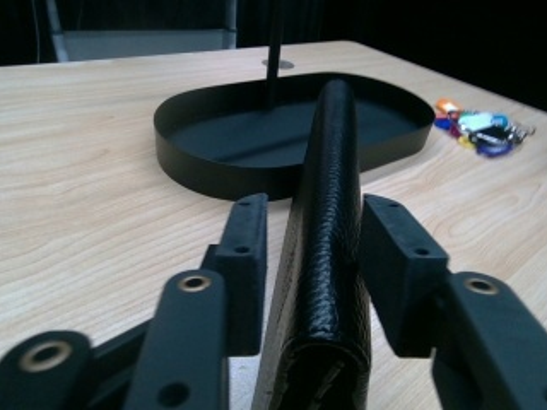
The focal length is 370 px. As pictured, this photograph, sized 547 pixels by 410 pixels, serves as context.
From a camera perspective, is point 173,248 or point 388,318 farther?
point 173,248

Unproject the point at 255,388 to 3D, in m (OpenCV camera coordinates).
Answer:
(-0.008, 0.079, 0.160)

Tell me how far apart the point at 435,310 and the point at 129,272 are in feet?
0.58

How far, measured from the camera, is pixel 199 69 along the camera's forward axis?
0.50 meters

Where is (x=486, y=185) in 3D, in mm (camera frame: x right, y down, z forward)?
(195, -18, 335)

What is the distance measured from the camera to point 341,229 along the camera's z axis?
122mm

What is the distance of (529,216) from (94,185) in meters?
0.34

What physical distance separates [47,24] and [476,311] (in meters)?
1.76

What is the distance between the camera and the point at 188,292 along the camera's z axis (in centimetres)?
6.7

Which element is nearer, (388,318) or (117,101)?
(388,318)

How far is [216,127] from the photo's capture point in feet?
1.19

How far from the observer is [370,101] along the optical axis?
1.500ft

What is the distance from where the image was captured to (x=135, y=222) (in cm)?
24.2

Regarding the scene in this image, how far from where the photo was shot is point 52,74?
425 mm

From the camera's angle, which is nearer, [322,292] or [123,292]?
[322,292]

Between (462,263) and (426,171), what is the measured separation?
0.12 metres

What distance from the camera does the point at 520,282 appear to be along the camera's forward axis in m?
0.24

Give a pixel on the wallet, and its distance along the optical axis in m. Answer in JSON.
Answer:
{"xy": [327, 224], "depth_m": 0.124}

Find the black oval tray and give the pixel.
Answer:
(209,158)
